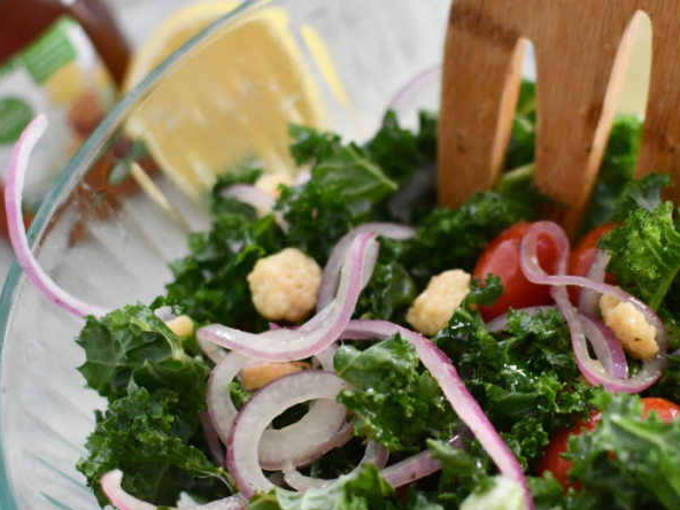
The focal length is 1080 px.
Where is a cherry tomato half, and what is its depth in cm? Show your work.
Position in the image: (589, 424)
Edges: (534, 468), (671, 401)
Size in pixels = sqrt((671 - 534)^2 + (468 - 401)^2) = 153 px
True size ≈ 3.4 cm
Depth = focal length * true size / size in pixels = 1080 * 3.4 / 153 = 24.0 cm
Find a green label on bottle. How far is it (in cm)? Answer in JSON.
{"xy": [30, 95], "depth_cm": 38.2}
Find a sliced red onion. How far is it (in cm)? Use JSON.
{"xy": [478, 432], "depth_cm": 24.0}
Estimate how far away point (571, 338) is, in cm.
26.4
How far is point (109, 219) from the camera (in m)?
0.31
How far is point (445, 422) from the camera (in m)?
0.25
